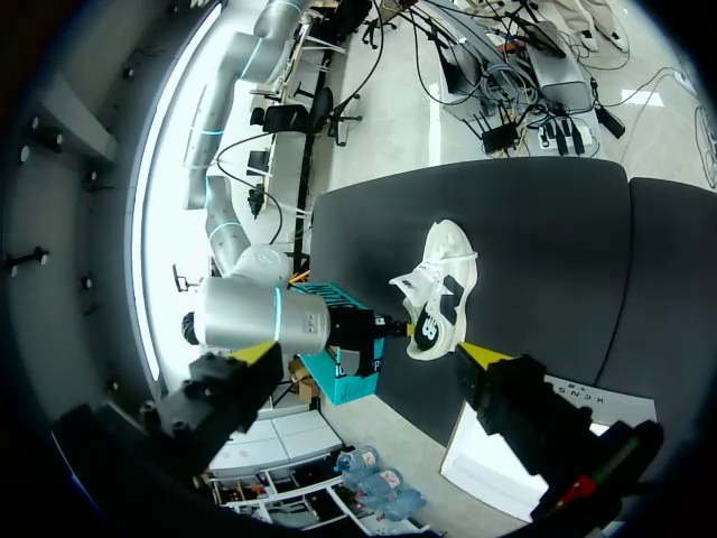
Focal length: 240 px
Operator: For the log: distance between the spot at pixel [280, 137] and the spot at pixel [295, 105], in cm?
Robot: 99.1 cm.
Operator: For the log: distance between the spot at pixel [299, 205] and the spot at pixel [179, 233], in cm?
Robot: 185.8 cm.
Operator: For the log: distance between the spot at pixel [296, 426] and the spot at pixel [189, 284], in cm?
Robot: 236.4 cm.
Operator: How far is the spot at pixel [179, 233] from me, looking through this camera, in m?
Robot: 2.462 m.
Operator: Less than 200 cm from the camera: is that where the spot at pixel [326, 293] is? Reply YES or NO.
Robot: YES.
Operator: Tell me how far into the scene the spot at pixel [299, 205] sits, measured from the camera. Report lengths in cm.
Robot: 342.0 cm.
